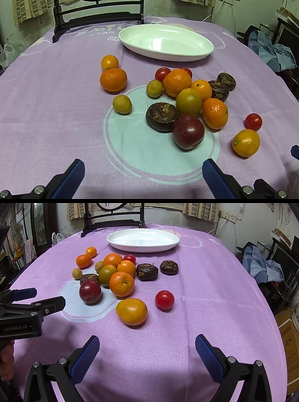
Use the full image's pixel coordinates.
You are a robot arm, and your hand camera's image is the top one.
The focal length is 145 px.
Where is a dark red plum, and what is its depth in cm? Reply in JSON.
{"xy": [187, 132], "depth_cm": 14.9}
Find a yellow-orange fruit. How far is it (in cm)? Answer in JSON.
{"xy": [246, 142], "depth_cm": 14.3}
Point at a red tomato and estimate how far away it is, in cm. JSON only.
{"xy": [252, 121], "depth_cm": 17.3}
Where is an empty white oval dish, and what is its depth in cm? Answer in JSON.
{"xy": [166, 42], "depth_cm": 36.3}
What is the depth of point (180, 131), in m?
0.15
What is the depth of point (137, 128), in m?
0.19
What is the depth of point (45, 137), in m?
0.17
